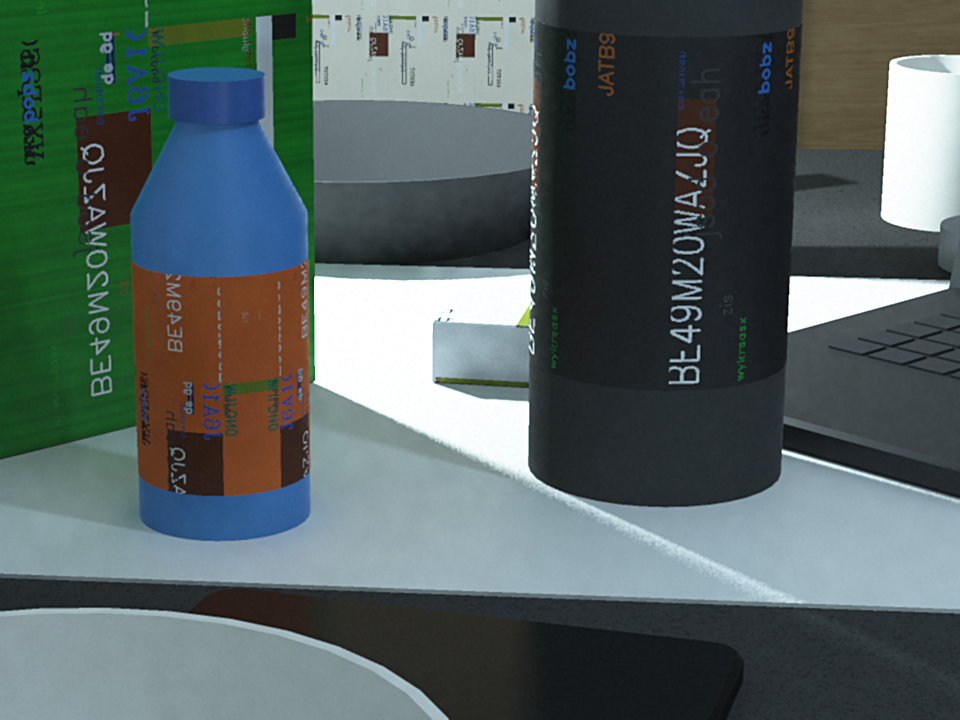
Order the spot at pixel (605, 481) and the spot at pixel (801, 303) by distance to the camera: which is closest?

spot at pixel (605, 481)

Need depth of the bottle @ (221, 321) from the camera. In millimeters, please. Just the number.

710

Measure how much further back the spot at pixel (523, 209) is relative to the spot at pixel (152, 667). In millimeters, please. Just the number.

630

